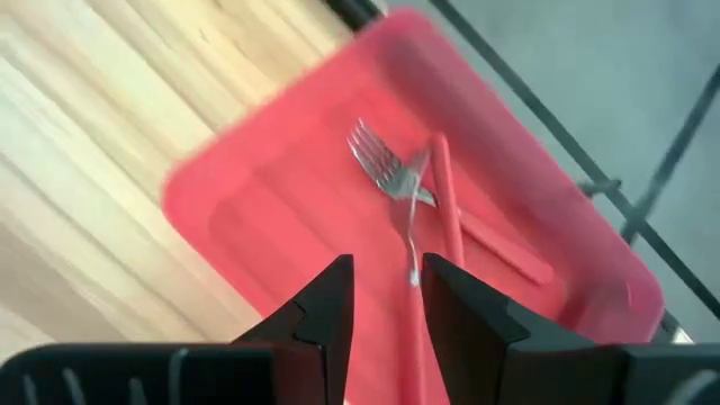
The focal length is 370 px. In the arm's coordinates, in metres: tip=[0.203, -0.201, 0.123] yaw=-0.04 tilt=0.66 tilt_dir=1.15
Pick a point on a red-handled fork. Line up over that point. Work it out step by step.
Red-handled fork: pixel (398, 182)
Going straight down, the gripper lands at: (315, 281)
Offset right in the image ≈ 0.056 m
Offset up in the image ≈ 0.069 m
Image right, in the arm's axes = (cos(yaw), sin(yaw)) = (cos(-0.04), sin(-0.04)) = (0.999, -0.040)
Image up, in the arm's axes = (-sin(yaw), cos(yaw)) = (0.040, 0.999)
Move = offset right · image right + offset up · image up = 0.056 · (0.999, -0.040) + 0.069 · (0.040, 0.999) = (0.059, 0.067) m
Target = tip + move = (0.203, -0.201) + (0.059, 0.067) = (0.262, -0.134) m
Distance to move = √(0.059² + 0.067²) = 0.089 m
Lined up before the move (within 0.02 m)? 0.089 ≥ 0.02, so no
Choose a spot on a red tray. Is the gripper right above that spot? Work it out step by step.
Red tray: pixel (281, 203)
Going straight down, the gripper lands at: (315, 281)
Offset right in the image ≈ -0.024 m
Offset up in the image ≈ 0.050 m
Image right, in the arm's axes = (cos(yaw), sin(yaw)) = (cos(-0.04), sin(-0.04)) = (0.999, -0.040)
Image up, in the arm's axes = (-sin(yaw), cos(yaw)) = (0.040, 0.999)
Move = offset right · image right + offset up · image up = -0.024 · (0.999, -0.040) + 0.050 · (0.040, 0.999) = (-0.022, 0.051) m
Target = tip + move = (0.203, -0.201) + (-0.022, 0.051) = (0.181, -0.150) m
Distance to move = √((-0.022)² + 0.051²) = 0.056 m
Lined up (within 0.02 m)? 0.056 ≥ 0.02, so no
